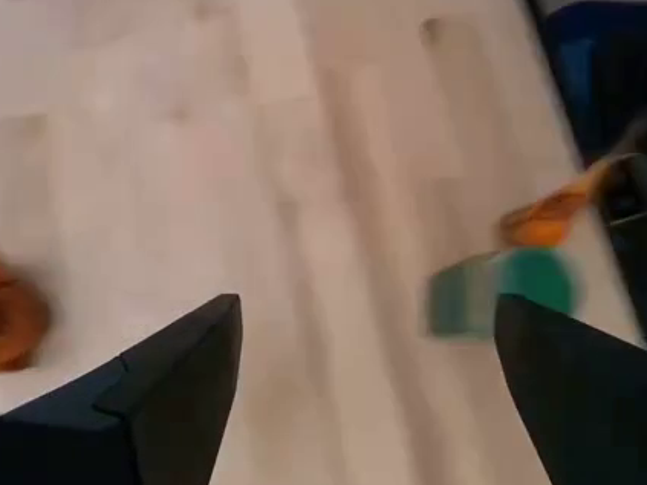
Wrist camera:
measured depth of the spot at pixel <141, 280>: 31.6 centimeters
nearer to lens (the spot at pixel <247, 37> / the spot at pixel <588, 378>): the spot at pixel <588, 378>
Euclidean distance the spot at pixel <321, 423> to the spot at pixel <173, 465>: 25.3 centimeters
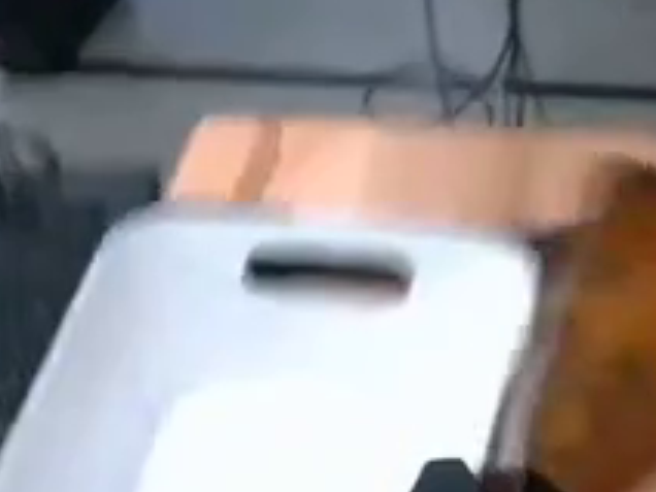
measured depth of the spot at pixel <614, 69>: 223.2 centimeters
nearer to lens (the spot at pixel <82, 10> / the spot at pixel <119, 431>): the spot at pixel <119, 431>
Euclidean distance the spot at pixel <614, 69> to the spot at pixel <351, 150>: 186.8 centimeters
